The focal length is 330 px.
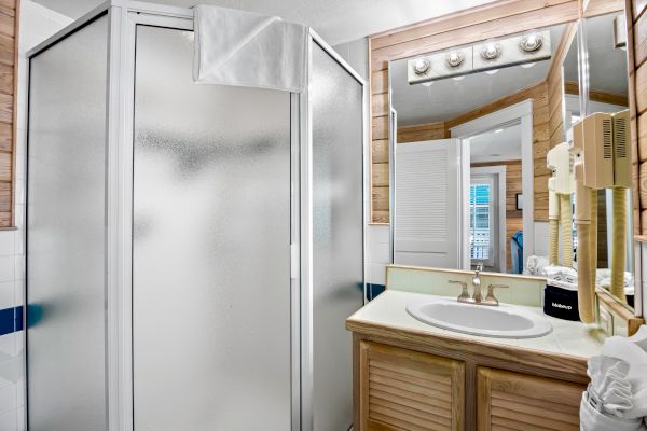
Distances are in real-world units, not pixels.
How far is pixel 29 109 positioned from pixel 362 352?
1924 mm

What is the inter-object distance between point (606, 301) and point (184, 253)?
151cm

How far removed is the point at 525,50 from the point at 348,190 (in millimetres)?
1121

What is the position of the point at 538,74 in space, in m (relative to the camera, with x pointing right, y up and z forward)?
(1.05, 0.68, 1.58)

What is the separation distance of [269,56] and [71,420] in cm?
168

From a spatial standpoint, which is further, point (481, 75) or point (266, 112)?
point (481, 75)

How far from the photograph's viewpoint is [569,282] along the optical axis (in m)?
1.37

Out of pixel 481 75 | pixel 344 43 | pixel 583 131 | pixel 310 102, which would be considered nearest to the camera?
pixel 583 131

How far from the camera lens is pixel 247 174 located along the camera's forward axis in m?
1.29

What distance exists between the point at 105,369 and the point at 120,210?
56 centimetres

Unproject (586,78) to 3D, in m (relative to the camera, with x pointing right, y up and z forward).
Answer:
(1.07, 0.56, 1.33)

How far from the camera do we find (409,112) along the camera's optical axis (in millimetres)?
1888

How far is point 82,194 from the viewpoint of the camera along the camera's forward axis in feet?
4.11

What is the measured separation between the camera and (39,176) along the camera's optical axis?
1492 millimetres

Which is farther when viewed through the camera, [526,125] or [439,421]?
[526,125]

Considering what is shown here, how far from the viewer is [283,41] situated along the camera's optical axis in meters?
1.34

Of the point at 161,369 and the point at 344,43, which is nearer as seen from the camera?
the point at 161,369

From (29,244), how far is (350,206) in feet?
5.26

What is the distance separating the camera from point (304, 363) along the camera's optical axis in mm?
1385

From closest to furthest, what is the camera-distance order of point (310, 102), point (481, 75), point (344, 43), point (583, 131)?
point (583, 131)
point (310, 102)
point (481, 75)
point (344, 43)

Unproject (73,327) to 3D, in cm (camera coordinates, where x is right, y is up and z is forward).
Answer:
(-100, -45, 130)

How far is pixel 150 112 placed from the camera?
1148 millimetres

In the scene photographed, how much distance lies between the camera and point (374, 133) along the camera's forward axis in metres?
2.00
